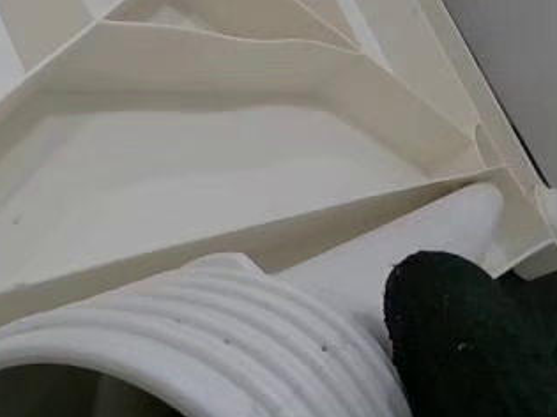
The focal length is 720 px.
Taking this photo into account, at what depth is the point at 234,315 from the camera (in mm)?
70

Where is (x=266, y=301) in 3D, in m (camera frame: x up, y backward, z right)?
(-0.010, -0.075, -0.001)

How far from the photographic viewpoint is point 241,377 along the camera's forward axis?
6.0cm

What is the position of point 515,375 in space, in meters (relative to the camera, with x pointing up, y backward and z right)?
(-0.016, -0.065, 0.022)

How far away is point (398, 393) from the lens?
0.074m

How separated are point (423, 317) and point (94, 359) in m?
0.036

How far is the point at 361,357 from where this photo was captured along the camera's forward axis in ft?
0.238

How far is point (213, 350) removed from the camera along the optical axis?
0.062 metres

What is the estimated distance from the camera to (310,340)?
0.070 m

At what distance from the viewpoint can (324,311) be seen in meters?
0.077

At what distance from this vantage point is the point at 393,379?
7.5 centimetres

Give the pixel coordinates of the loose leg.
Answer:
(269, 361)

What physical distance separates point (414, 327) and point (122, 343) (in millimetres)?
33
